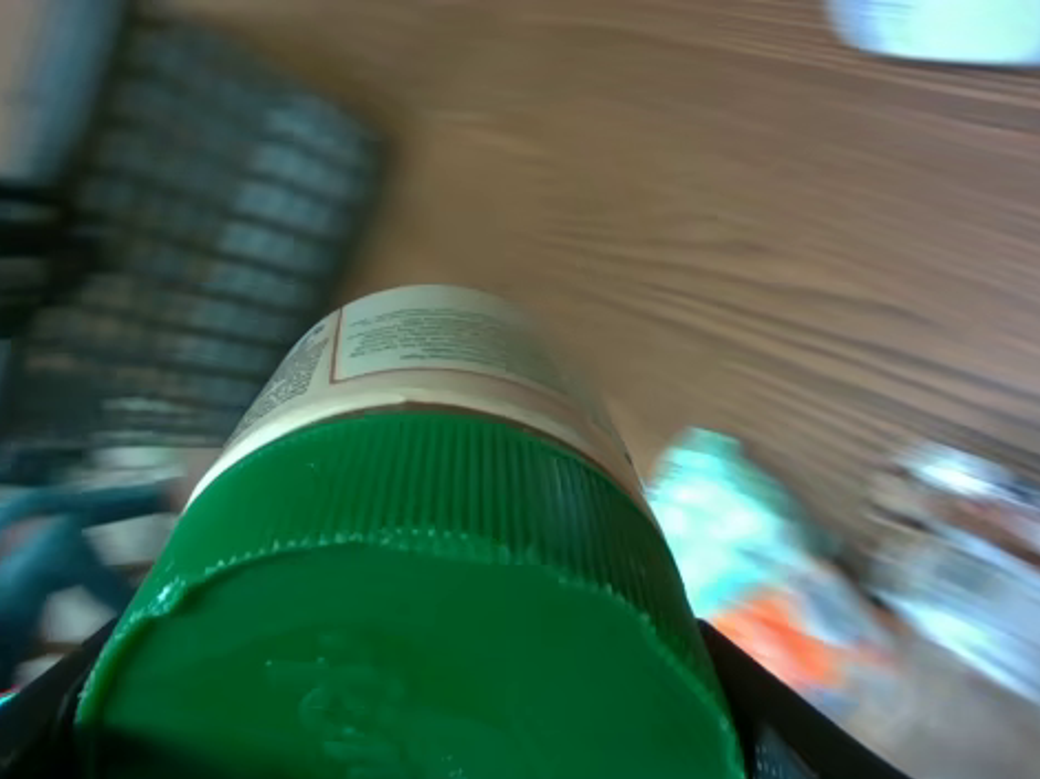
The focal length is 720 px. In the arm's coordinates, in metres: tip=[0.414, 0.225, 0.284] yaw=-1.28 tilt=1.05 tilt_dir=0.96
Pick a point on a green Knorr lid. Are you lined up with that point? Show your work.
Green Knorr lid: pixel (407, 627)
Spot straight below the gripper: (940, 643)
Offset right in the image ~ 0.026 m (measured in the arm's xy plane; from this camera angle, the point appears left of the landing spot)
Offset up in the image ~ 0.003 m
Image right, in the arm's axes = (cos(yaw), sin(yaw)) = (cos(-1.28), sin(-1.28)) = (0.287, -0.958)
Image up, in the arm's axes = (-sin(yaw), cos(yaw)) = (0.958, 0.287)
Move = offset right * image right + offset up * image up = 0.026 * (0.287, -0.958) + 0.003 * (0.958, 0.287) = (0.010, -0.024) m
New position = tip + move = (0.414, 0.225) + (0.010, -0.024) = (0.424, 0.201) m
Length of the move = sqrt(0.010**2 + (-0.024)**2) = 0.026 m
Lined up (within 0.02 m)? 0.026 >= 0.02, so no
